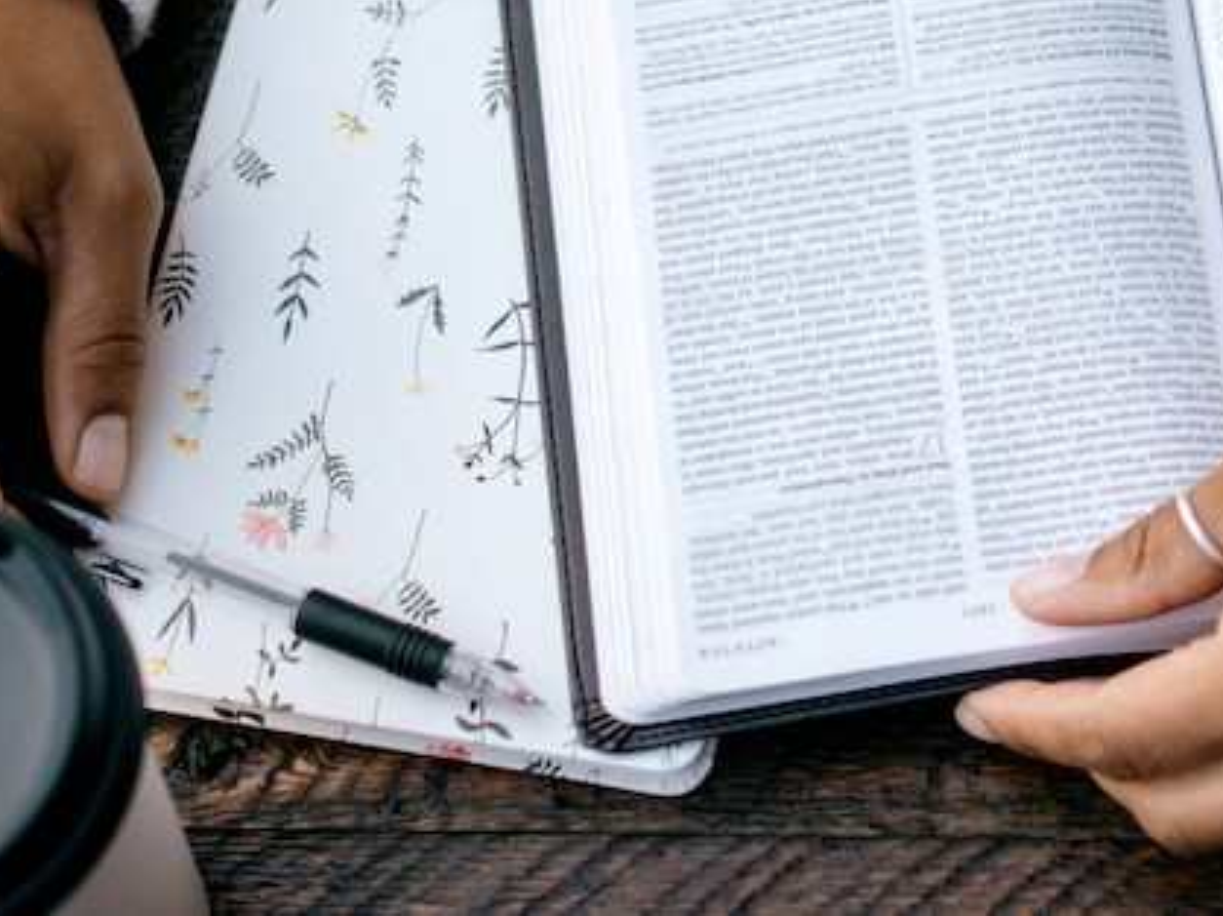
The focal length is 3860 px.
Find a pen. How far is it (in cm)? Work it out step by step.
Location: (308, 604)
Opposite edges: (4, 493), (539, 703)
Span in pixels = √((539 - 4)² + (703 - 493)²) = 575 px
Actual span ≈ 11.7 cm
Distance = focal length · actual span / span in pixels = 3860 · 11.7 / 575 = 78.5 cm
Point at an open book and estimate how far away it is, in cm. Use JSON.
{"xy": [1107, 162], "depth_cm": 81.9}
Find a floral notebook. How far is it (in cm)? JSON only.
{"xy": [361, 320], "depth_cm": 82.4}
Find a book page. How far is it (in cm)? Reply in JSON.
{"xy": [879, 203], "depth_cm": 81.3}
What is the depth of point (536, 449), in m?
0.807
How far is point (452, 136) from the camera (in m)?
0.844
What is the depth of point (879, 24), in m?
0.834
